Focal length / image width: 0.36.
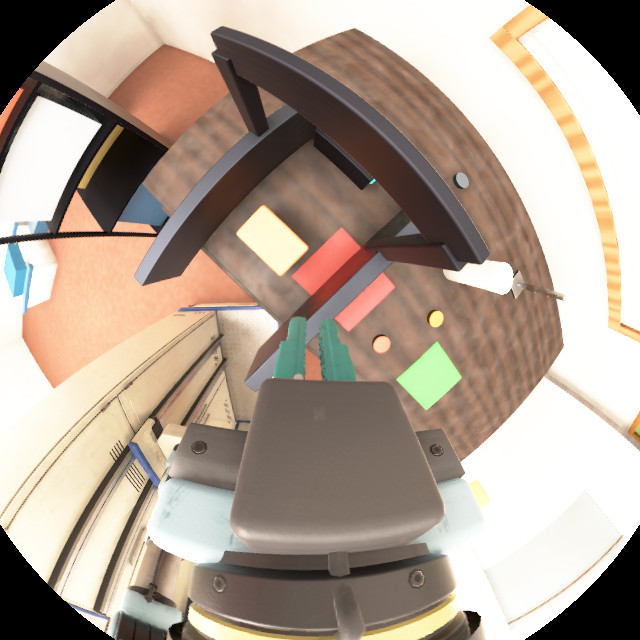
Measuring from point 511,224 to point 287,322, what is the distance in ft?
1.524

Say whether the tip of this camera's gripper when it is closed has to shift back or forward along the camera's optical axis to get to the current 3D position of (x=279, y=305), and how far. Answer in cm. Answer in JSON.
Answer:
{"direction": "forward", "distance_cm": 16.3}

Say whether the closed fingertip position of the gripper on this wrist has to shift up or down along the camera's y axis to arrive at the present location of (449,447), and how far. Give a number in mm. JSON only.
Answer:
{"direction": "down", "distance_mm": 33}

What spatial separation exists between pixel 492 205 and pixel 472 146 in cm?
11.8

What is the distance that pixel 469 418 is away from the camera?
43.9cm

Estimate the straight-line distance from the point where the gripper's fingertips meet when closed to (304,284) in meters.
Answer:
0.165

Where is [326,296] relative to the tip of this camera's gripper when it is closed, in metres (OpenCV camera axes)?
(0.013, -0.032, 0.079)

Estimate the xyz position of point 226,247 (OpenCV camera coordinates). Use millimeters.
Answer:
(-135, -105, 301)

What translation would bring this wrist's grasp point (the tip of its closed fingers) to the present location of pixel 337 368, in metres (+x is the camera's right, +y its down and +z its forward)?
(0.014, 0.017, -0.061)

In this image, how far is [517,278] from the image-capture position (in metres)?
0.336

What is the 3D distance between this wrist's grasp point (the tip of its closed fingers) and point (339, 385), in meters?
0.121

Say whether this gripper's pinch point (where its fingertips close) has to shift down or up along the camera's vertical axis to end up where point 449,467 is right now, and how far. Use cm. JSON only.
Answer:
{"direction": "down", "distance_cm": 3.5}

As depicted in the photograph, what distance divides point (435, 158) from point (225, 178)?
0.321 metres

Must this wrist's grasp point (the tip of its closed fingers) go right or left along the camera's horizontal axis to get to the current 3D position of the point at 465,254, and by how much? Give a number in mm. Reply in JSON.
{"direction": "right", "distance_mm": 78}

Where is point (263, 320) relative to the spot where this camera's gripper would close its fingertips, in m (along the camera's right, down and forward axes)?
(-0.284, -0.003, 0.981)

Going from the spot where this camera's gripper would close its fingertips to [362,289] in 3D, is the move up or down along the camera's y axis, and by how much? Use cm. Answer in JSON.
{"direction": "up", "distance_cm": 3.7}

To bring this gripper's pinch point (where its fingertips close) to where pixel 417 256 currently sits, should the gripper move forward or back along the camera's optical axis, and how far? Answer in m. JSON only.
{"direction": "back", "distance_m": 0.023}

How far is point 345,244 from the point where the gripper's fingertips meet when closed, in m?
0.185

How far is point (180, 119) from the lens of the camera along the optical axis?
0.880 meters

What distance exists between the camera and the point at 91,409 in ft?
0.942
